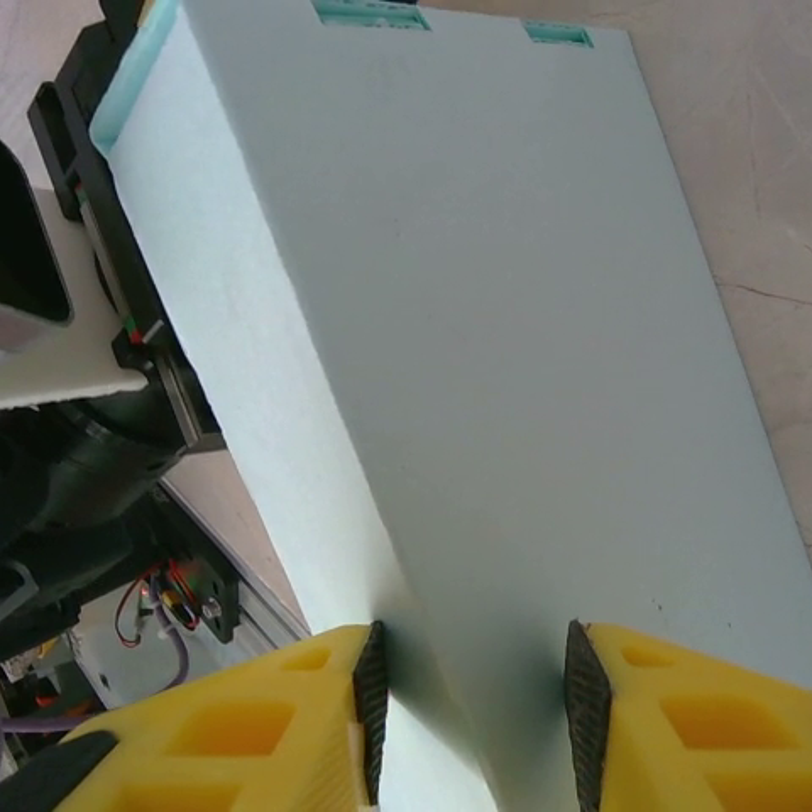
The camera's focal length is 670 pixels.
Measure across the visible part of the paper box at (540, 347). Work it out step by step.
Actual size ≈ 10.3 cm
Opposite edges: (233, 455), (714, 287)
Size in the image = √((714 - 233)² + (455 - 287)²) = 509 px
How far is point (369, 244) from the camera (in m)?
0.088
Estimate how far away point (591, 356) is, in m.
0.113
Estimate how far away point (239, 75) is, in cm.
8.1
